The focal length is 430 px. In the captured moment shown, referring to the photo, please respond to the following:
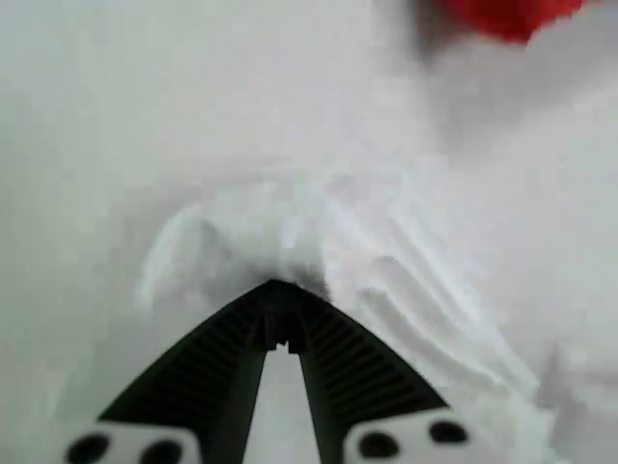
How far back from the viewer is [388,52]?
0.147 meters

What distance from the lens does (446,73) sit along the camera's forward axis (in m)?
0.148

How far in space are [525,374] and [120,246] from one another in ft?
0.504

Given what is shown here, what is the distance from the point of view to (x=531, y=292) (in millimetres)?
158

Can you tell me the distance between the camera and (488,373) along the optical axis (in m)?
0.158

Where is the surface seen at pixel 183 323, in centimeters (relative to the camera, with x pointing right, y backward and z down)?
(-4.5, -15.8, 3.3)

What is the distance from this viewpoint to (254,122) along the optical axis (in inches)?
5.92

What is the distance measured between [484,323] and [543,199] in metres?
0.048

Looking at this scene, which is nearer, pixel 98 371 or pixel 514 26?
pixel 514 26

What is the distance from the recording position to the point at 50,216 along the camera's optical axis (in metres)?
0.154

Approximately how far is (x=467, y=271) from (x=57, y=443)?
0.432 feet

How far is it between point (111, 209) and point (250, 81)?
0.066m

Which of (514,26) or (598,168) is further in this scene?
(598,168)

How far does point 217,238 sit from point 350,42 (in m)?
0.081

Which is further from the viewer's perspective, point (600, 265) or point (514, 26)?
point (600, 265)

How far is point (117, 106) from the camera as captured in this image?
0.149 metres

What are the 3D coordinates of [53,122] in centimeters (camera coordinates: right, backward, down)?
(-8.7, -15.0, -3.7)

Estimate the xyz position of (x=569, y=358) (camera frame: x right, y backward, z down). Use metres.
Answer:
(0.095, -0.160, 0.046)

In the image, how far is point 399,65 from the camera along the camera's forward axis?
0.485ft

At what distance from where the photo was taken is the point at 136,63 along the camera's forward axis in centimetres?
14.7

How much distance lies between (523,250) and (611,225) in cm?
3.2
